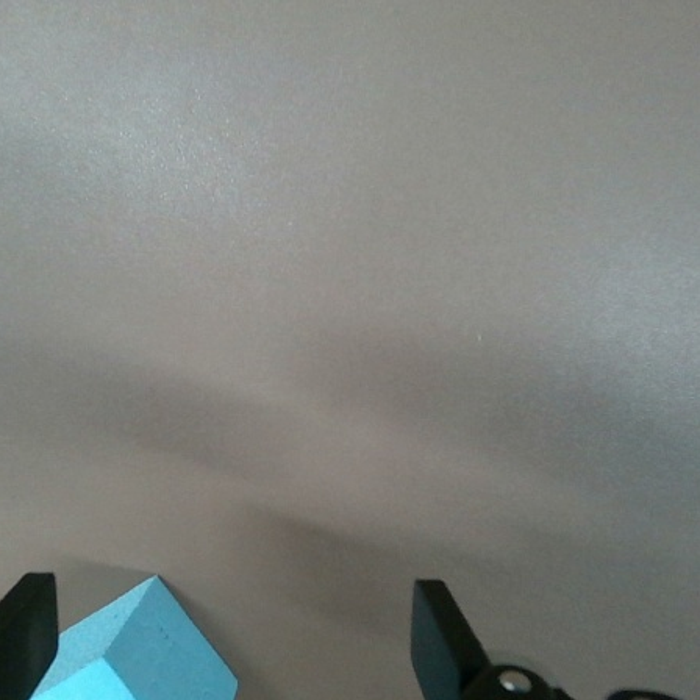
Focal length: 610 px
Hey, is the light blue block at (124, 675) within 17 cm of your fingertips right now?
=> yep
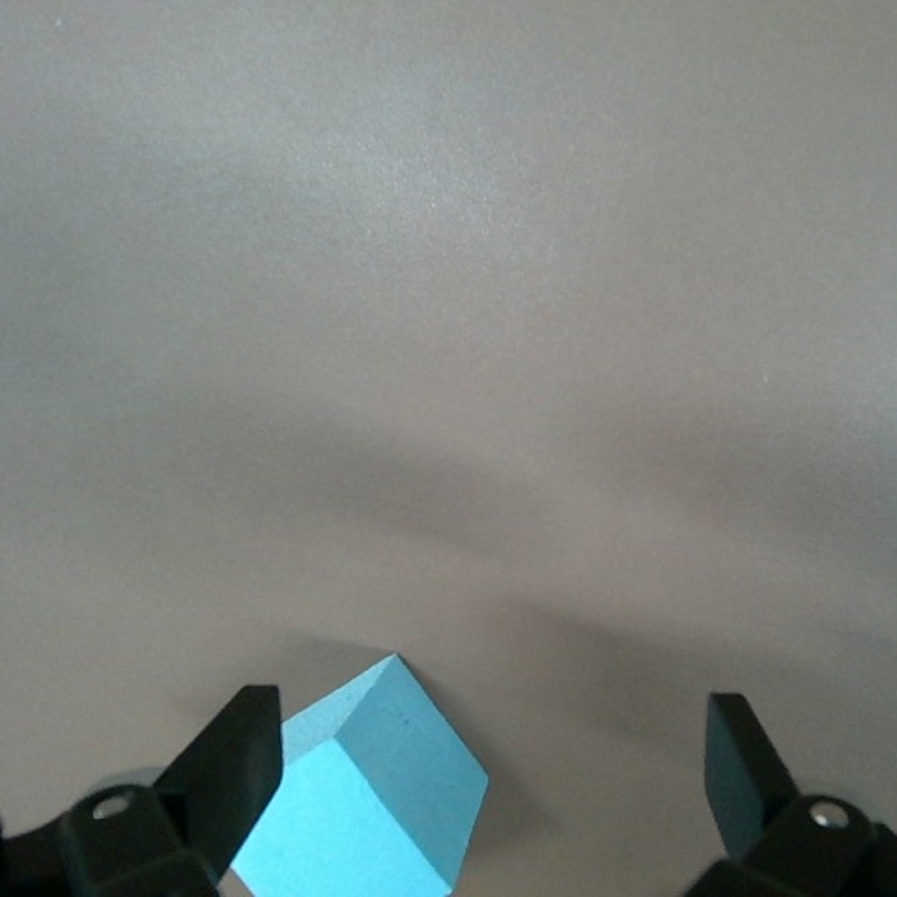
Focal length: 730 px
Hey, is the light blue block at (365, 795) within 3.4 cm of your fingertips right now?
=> nope
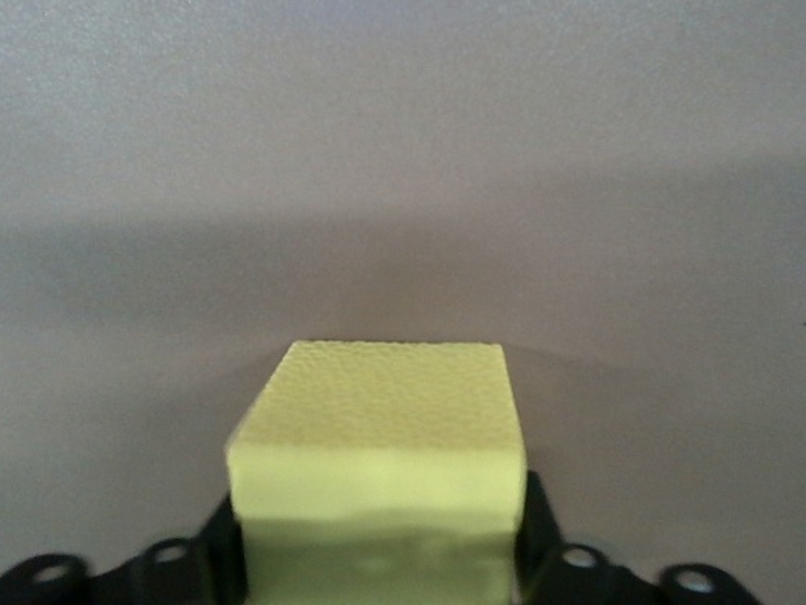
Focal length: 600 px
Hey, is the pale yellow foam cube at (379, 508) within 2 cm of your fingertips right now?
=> nope
